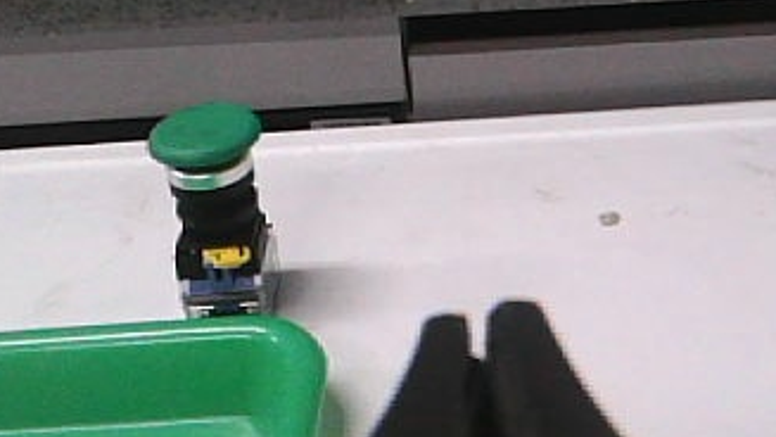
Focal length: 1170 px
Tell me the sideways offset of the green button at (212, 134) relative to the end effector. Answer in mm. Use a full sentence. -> To line the gripper up with the green button at (212, 134), it needs to move 94 mm to the left.
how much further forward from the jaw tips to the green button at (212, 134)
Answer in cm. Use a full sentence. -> The axial distance from the jaws to the green button at (212, 134) is 26.9 cm.
